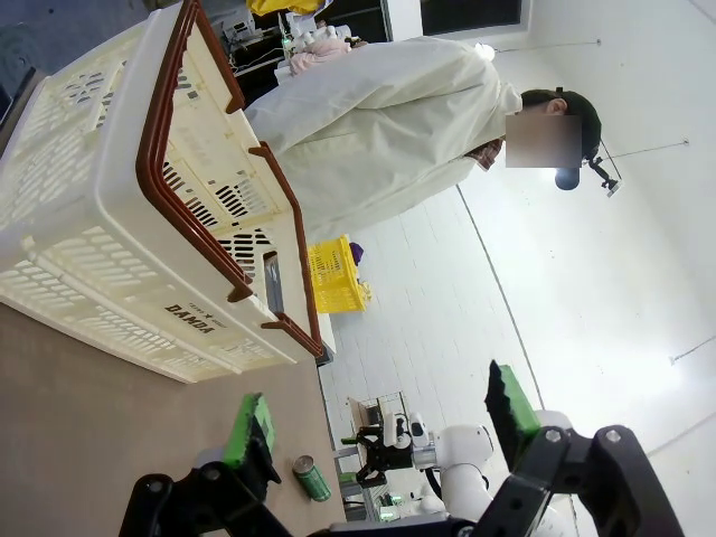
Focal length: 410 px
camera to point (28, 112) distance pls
About 282 millimeters.

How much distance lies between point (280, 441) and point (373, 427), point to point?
About 224 millimeters.

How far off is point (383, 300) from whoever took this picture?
About 4974 millimeters.

